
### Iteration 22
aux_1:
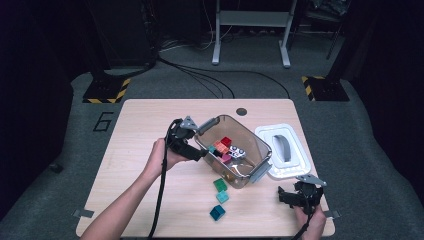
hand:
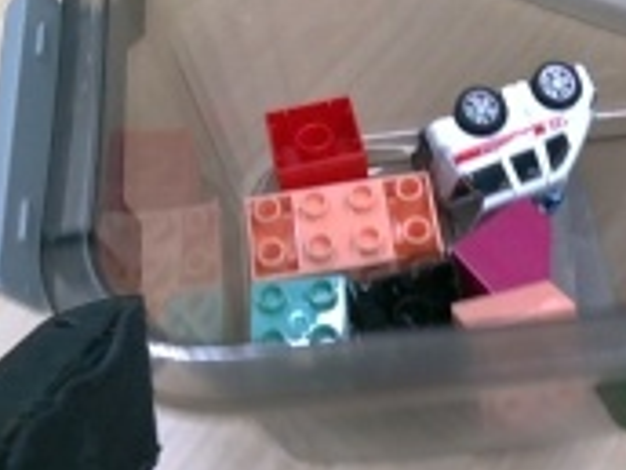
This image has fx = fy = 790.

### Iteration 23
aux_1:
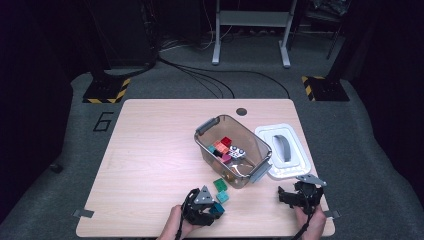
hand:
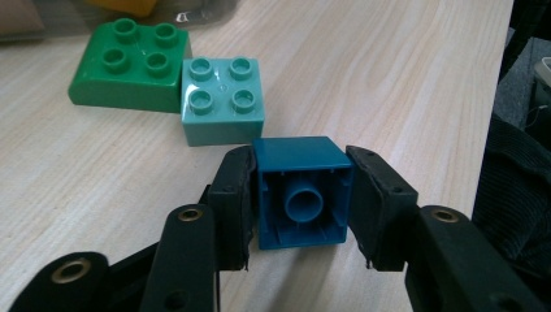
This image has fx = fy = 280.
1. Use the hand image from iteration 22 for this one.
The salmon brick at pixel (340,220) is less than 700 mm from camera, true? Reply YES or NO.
YES
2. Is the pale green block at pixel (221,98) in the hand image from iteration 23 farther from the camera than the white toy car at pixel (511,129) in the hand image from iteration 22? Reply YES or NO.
NO
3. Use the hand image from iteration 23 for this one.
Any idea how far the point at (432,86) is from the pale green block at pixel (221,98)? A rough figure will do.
118 mm
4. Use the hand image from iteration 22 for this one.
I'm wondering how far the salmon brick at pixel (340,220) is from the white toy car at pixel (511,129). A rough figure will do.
64 mm
